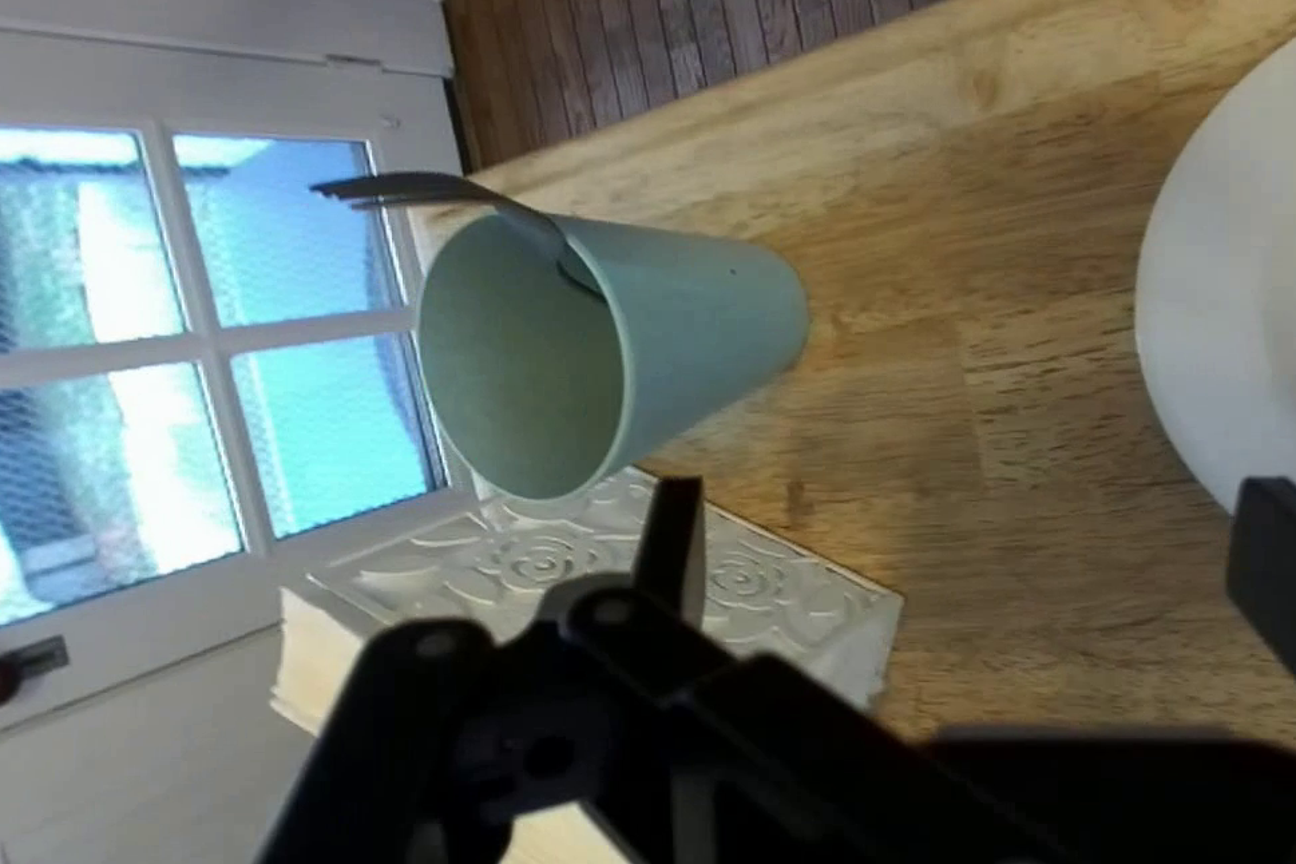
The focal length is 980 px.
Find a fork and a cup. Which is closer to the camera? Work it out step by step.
Fork: at (401, 189), depth ≈ 25.6 cm
Cup: at (574, 376), depth ≈ 34.1 cm
Compare the depths: 25.6 < 34.1
Answer: fork
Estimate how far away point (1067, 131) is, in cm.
32.3
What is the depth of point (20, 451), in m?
1.277
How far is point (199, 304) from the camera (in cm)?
147.6
